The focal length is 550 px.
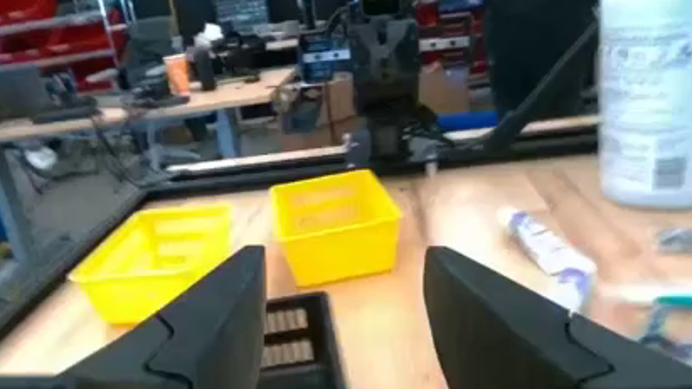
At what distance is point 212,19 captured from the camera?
4.62m

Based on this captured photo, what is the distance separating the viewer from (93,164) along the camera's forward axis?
10.773 ft

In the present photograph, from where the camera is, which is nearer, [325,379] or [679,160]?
[325,379]

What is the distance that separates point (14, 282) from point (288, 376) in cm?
272.6

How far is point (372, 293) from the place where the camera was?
479 millimetres

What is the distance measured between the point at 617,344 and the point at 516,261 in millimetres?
450

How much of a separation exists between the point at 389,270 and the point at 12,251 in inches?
120.28

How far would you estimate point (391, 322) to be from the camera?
43.7cm

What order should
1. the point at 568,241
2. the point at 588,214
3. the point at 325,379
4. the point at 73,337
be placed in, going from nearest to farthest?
the point at 325,379, the point at 73,337, the point at 568,241, the point at 588,214

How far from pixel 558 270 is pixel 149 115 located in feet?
6.07

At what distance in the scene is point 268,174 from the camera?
805 mm

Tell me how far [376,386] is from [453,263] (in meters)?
0.29

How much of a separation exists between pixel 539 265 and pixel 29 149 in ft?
10.89

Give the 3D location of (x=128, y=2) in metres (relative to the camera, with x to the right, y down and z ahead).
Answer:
(-1.885, -1.667, 4.529)

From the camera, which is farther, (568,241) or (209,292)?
(568,241)

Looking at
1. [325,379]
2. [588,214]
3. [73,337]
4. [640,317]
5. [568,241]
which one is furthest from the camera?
[588,214]

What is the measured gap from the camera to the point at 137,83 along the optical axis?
7.417 ft

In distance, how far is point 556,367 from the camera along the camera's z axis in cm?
6.5

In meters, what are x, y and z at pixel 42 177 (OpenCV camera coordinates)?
(-1.819, -0.101, 3.114)

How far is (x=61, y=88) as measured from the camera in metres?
2.32

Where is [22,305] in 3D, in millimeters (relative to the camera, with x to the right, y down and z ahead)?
(-317, 109, 510)

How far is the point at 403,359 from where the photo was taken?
0.39 metres

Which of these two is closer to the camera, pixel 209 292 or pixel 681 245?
pixel 209 292
